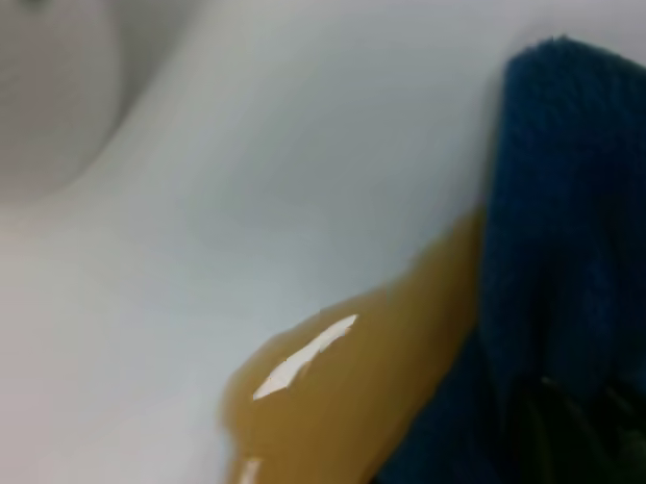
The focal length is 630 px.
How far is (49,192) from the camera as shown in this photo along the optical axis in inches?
5.11

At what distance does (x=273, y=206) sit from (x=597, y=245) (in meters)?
0.07

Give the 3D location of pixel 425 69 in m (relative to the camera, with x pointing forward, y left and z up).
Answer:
(0.134, -0.021, 0.036)

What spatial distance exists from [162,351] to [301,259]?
3.4 centimetres

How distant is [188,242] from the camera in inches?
5.15

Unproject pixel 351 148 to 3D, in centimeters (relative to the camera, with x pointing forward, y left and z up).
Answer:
(13.3, -0.6, 2.0)

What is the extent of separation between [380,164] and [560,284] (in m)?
0.04

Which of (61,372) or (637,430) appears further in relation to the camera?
(61,372)

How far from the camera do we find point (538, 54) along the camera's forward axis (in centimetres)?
13.5

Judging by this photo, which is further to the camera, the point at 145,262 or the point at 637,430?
the point at 145,262

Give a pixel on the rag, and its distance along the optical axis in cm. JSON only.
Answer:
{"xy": [570, 223], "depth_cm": 12.9}

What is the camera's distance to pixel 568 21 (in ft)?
0.45

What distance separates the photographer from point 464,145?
0.13m

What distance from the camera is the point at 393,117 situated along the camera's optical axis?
5.24 inches

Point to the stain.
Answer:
(351, 401)

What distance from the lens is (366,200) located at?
13.2 cm

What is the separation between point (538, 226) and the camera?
0.13 m

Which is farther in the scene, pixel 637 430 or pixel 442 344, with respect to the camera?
pixel 442 344
